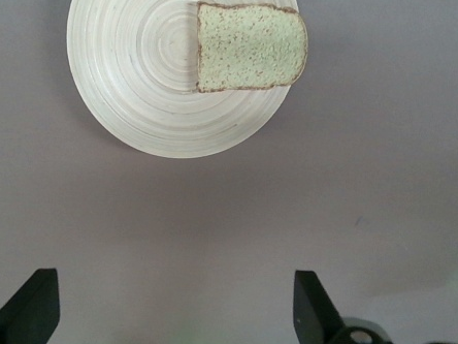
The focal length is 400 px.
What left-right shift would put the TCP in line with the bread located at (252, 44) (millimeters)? Right by 76 mm.
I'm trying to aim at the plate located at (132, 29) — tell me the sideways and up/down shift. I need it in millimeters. Left by 78 mm, up by 176 mm.
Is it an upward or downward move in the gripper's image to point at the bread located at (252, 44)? Up.
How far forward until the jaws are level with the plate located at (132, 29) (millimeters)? About 361 mm.
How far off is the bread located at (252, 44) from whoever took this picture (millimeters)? About 520 mm.
